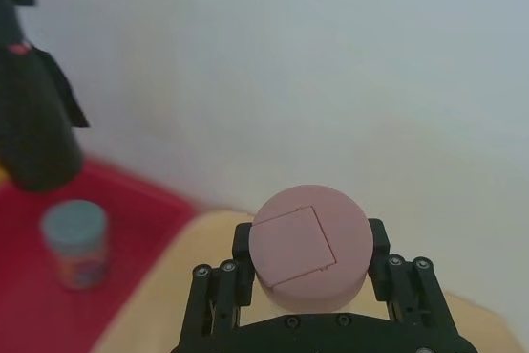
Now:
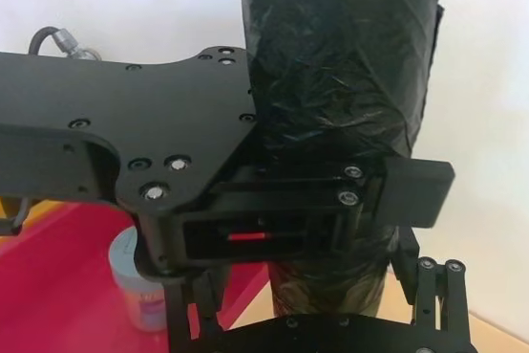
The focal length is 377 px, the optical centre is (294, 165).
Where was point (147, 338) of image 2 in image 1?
[78, 295]
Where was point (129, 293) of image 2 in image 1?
[62, 256]
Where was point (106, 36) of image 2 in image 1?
hidden
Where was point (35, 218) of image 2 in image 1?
out of view
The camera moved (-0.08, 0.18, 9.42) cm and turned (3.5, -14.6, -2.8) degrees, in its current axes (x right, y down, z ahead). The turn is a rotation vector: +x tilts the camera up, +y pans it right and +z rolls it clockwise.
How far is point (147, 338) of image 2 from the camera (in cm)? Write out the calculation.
Match in image 1: (78, 295)
Lens distortion: small
Corrected for the turn = (78, 295) rotated by (-3.5, 14.6, 2.8) degrees = (183, 299)
Parallax in y = 299 − 338 = -39 px
Pixels from centre = 299 − 165 = 134 px
Depth = (focal length × move down − pixels from centre × move ahead) / parallax = (377 × 0.18 − 134 × 9.42) / (-39) = (67.86 − 1262.28) / (-39) = -1194.42 / (-39) = 30.6 cm
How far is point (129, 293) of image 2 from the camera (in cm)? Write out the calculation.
Match in image 1: (62, 256)
Lens distortion: small
Corrected for the turn = (62, 256) rotated by (-3.5, 14.6, 2.8) degrees = (172, 261)
Parallax in x = 172 − 129 = 43 px
Pixels from centre = 172 − 294 = -122 px
Depth = (focal length × move right − pixels from centre × move ahead) / parallax = (377 × (-0.08) − (-122) × 9.42) / 43 = (-30.16 − (-1149.24)) / 43 = 1119.08 / 43 = 26.0 cm
